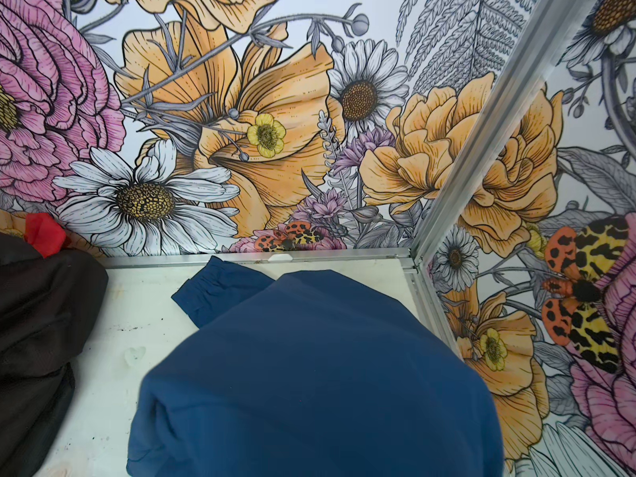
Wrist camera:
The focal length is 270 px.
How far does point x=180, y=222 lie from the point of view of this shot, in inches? About 20.4 in.
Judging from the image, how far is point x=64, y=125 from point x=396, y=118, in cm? About 48.2 cm.
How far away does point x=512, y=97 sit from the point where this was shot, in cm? About 39.1 cm.
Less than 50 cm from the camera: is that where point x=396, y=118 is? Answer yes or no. Yes.
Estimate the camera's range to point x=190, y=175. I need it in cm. About 44.9 cm.
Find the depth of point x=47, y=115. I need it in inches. About 14.2 in.
